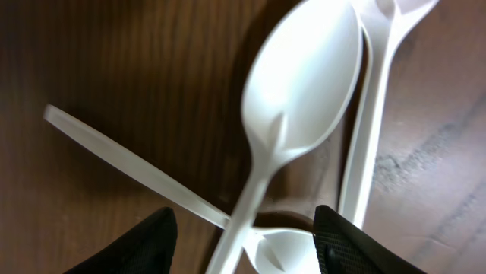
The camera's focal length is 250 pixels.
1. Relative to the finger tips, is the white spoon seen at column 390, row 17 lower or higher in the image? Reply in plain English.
In the image, the white spoon seen at column 390, row 17 appears higher than the finger tips.
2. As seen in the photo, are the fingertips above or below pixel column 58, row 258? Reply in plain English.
The fingertips appear above pixel column 58, row 258 in the photo.
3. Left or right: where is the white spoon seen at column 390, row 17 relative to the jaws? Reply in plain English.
That's right.
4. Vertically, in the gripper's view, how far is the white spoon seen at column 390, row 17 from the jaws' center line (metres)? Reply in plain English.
About 0.073 meters up.
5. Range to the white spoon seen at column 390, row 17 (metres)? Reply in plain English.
It's roughly 0.091 meters from the lens.
